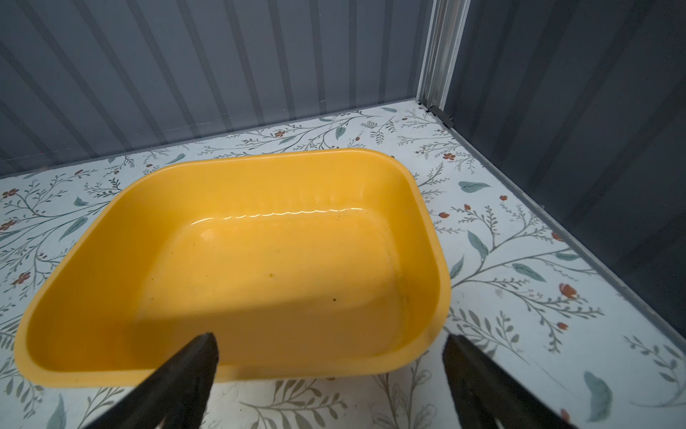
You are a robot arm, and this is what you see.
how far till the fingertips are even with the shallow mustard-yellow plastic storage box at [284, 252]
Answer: Around 0.130 m to go.
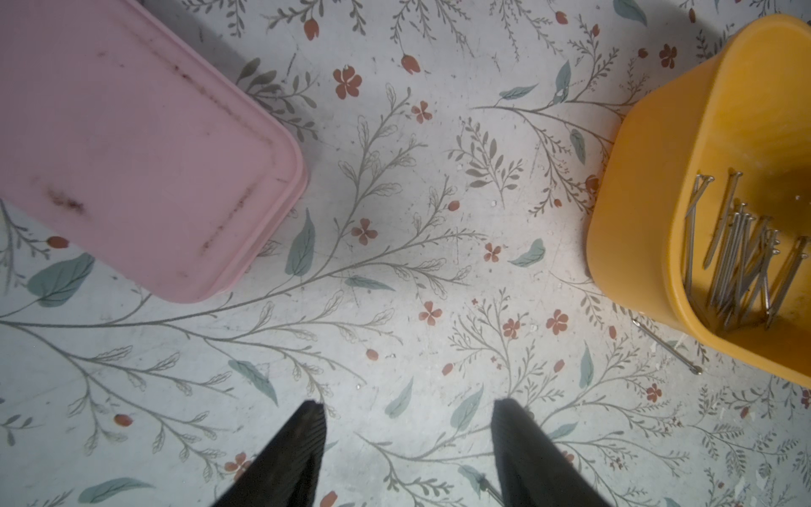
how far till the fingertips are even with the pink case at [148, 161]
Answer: Around 0.058 m to go.
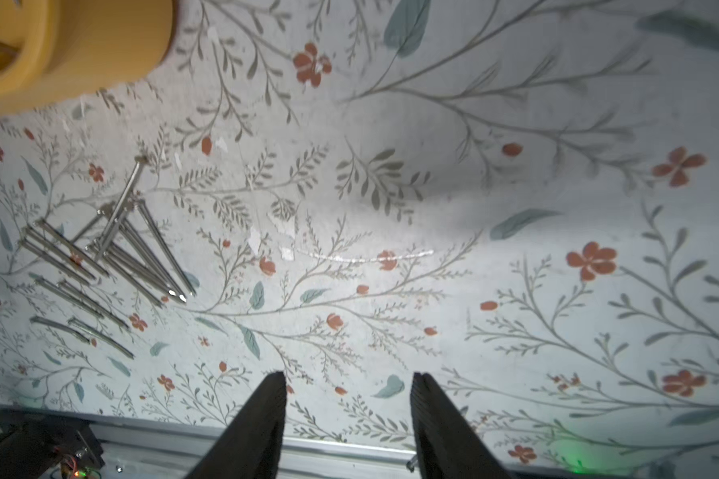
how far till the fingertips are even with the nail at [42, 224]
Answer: Around 0.148 m to go.
